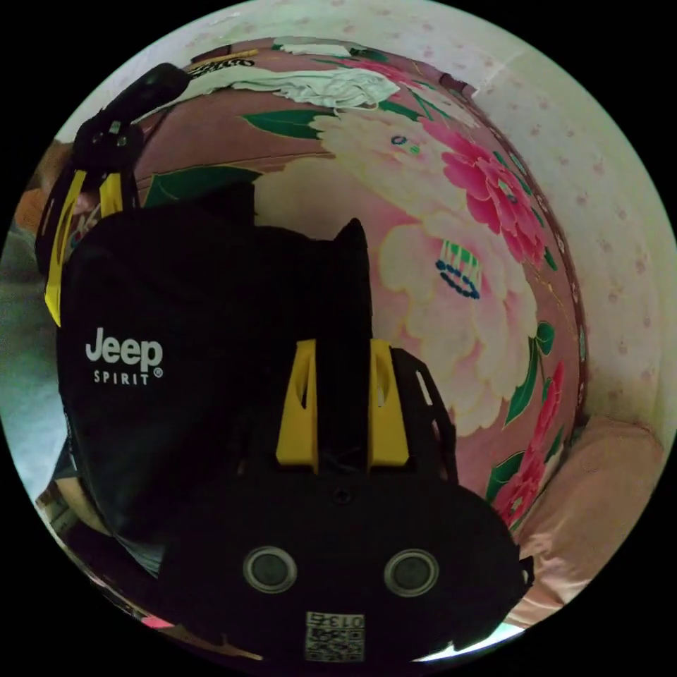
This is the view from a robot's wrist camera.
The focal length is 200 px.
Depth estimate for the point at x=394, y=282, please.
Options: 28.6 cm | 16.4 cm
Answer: 28.6 cm
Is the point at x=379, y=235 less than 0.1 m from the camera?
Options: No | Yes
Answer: No
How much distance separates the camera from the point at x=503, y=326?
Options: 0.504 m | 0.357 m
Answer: 0.357 m
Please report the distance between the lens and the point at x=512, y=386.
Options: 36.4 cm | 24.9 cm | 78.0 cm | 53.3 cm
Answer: 36.4 cm
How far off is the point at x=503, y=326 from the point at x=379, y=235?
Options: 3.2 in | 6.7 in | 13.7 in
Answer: 13.7 in
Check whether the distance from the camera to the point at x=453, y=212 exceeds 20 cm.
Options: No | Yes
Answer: Yes
